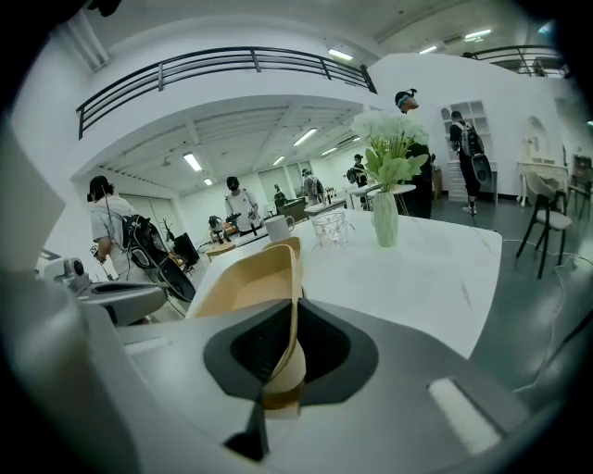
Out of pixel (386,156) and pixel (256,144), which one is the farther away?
pixel (256,144)
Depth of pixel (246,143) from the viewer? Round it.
3.4 metres
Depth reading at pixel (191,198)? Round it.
4.4 metres
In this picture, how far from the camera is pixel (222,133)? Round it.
2.5 metres
